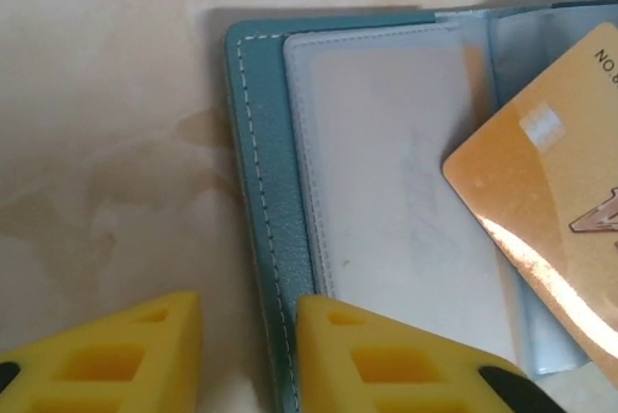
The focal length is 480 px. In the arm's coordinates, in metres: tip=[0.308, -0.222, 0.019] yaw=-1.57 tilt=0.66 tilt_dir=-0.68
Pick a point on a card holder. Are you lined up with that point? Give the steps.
Card holder: at (258, 210)
Where the gripper would land if lowered straight down: (237, 308)
Error right in the picture: about 0.003 m
Error up in the picture: about 0.020 m
Picture right, in the arm's axes = (cos(yaw), sin(yaw)) = (cos(-1.57), sin(-1.57)) = (0.001, -1.000)
Picture up, in the arm's axes = (-sin(yaw), cos(yaw)) = (1.000, 0.001)
Move = error right * picture right + error up * picture up = 0.003 * (0.001, -1.000) + 0.020 * (1.000, 0.001) = (0.020, -0.003) m
Goal = tip + move = (0.308, -0.222) + (0.020, -0.003) = (0.328, -0.225) m
Distance to move = sqrt(0.020^2 + (-0.003)^2) = 0.02022 m
Lined up (within 0.02 m)? 0.02022 >= 0.02, so no
